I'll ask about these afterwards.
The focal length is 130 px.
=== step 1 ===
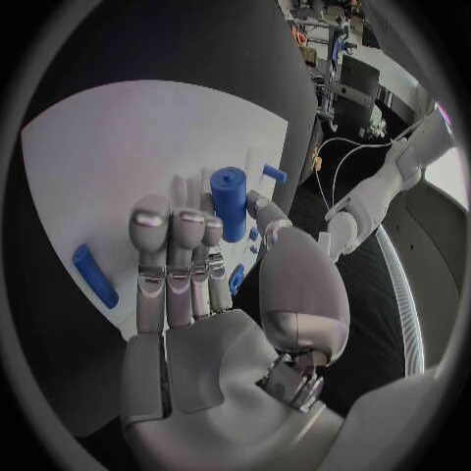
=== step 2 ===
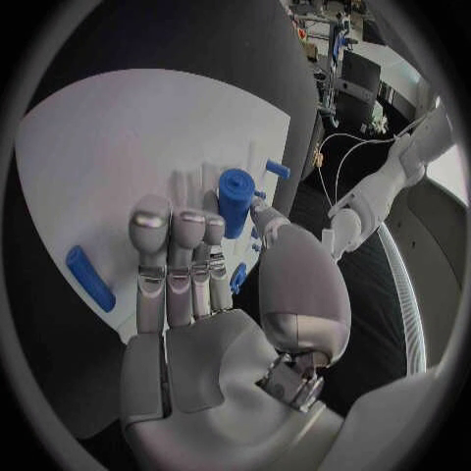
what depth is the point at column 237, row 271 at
about 31cm
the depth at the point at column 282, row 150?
about 26cm
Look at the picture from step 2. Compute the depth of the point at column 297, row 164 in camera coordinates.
about 44cm
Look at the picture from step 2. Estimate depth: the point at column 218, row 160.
about 13cm
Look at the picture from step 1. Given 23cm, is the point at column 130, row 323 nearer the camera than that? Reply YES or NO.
YES
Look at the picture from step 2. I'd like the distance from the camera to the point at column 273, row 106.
about 17cm
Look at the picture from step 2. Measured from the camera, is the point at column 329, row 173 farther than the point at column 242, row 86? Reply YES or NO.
YES
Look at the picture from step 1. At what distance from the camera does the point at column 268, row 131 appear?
about 20cm
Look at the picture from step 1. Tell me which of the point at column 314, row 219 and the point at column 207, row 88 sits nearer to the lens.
the point at column 207, row 88
